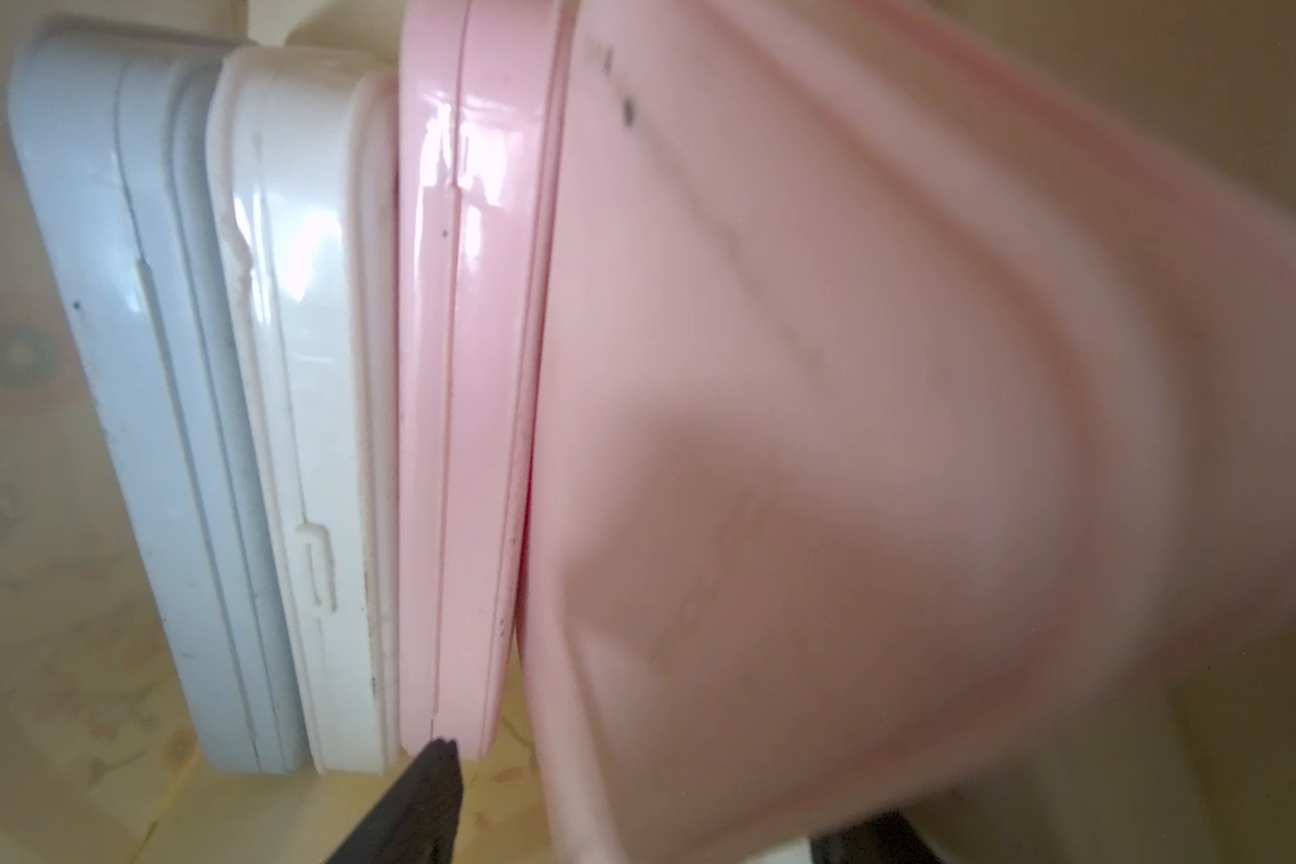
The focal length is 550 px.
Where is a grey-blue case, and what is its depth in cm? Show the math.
Position in the image: (111, 354)
Opposite edges: (119, 23), (185, 695)
Span in the image = √((185 - 119)² + (695 - 23)²) = 675 px
Real span ≈ 14.6 cm
Depth = focal length × real span / span in the image = 550 × 14.6 / 675 = 11.9 cm
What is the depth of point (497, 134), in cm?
9.5
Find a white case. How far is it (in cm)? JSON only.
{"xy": [304, 354], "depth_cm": 10.8}
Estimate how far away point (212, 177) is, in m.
0.095
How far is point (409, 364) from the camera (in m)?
0.111
